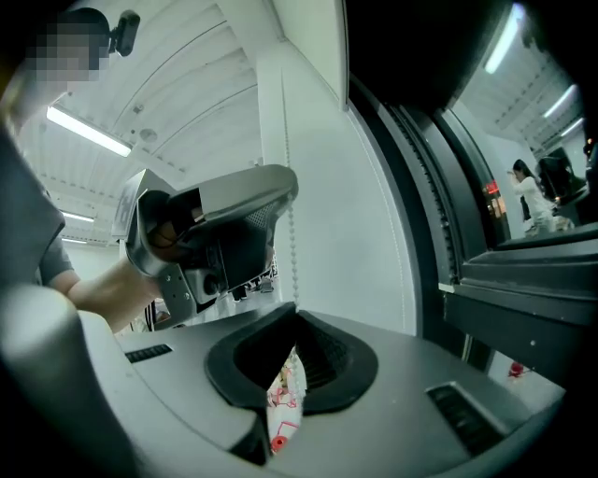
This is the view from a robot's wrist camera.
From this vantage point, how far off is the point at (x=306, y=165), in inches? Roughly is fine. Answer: About 11 in.
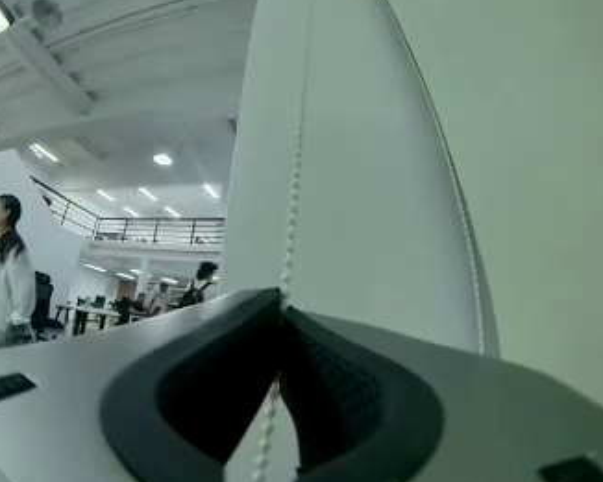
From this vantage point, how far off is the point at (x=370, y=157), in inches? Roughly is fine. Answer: About 10 in.
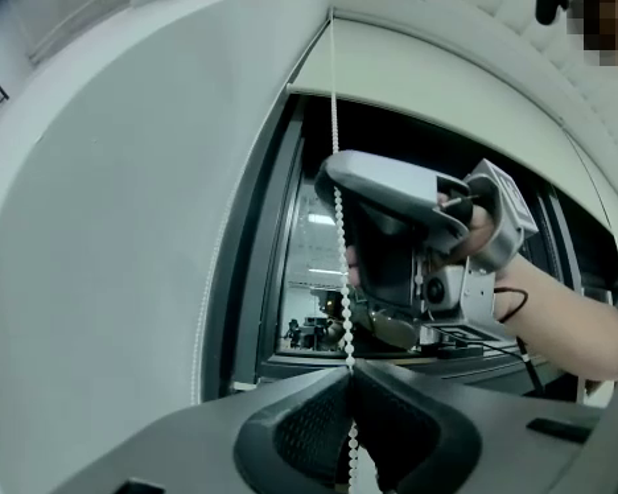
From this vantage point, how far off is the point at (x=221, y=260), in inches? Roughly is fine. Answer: About 11 in.
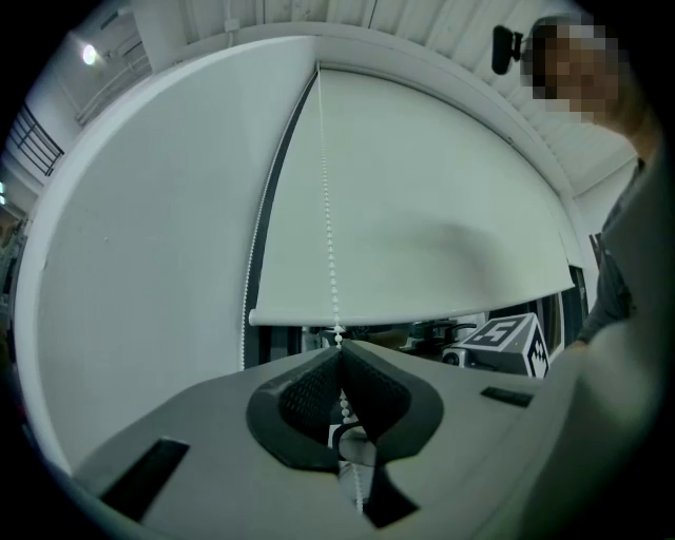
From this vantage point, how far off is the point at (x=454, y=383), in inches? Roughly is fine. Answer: About 2 in.
